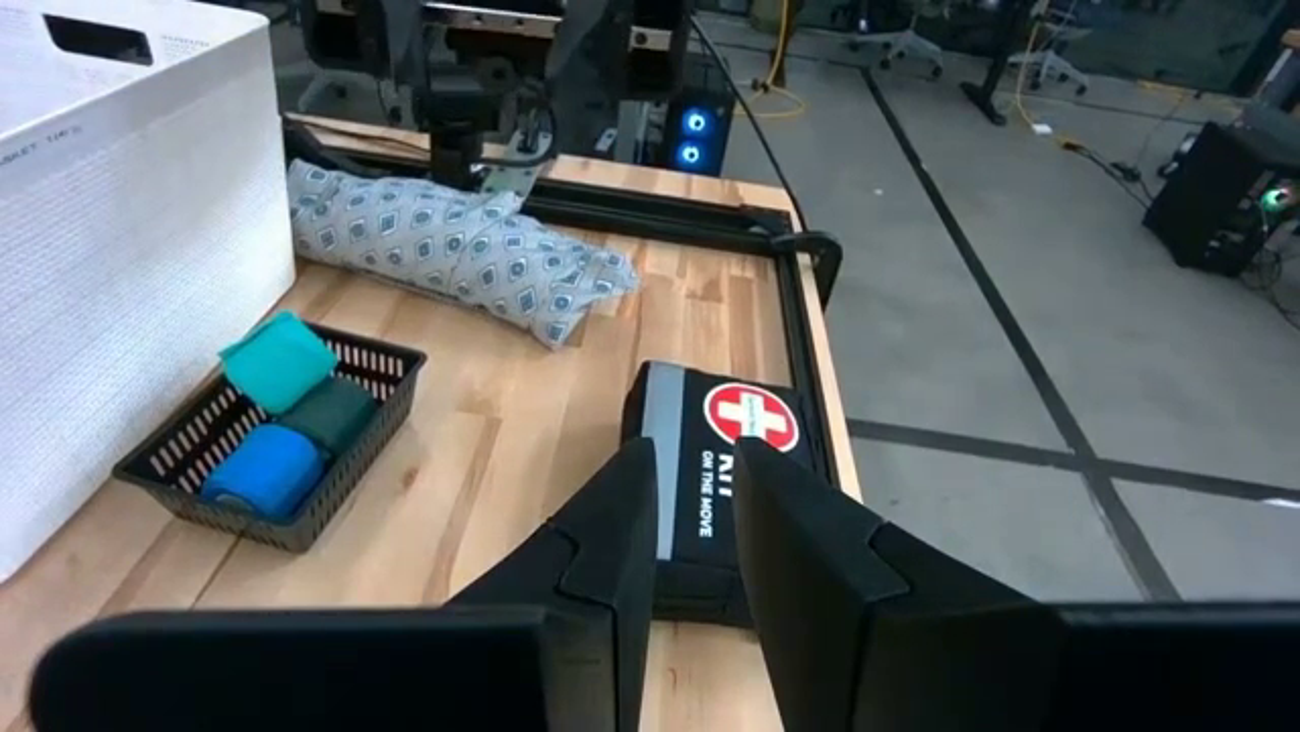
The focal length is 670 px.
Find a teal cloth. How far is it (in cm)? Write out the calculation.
Location: (281, 358)
Endpoints: (242, 392), (311, 332)
Size in pixels = √((311 - 242)² + (392 - 332)²) = 91 px
Physical size ≈ 5.4 cm
Depth = focal length · physical size / size in pixels = 670 · 5.4 / 91 = 39.8 cm
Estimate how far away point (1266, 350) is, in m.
2.386
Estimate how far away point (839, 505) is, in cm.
7.9
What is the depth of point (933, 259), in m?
2.599
